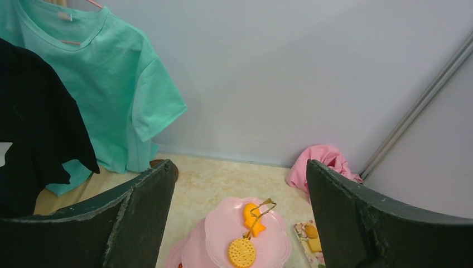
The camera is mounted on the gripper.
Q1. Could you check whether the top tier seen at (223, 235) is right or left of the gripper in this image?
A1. Left

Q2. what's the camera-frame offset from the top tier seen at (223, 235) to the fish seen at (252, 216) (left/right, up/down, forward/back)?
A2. Right by 51 mm, up by 23 mm and forward by 27 mm

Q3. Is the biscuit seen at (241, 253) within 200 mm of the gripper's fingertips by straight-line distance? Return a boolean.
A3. False

